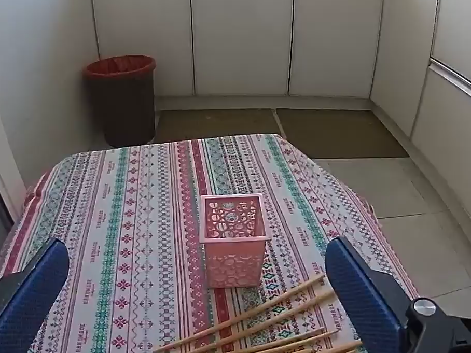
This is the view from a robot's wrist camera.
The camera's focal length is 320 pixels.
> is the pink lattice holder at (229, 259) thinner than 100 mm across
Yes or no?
yes
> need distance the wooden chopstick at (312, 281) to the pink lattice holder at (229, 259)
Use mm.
126 mm
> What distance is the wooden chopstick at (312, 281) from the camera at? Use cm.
37.7 cm
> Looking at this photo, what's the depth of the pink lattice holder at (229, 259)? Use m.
0.351 m
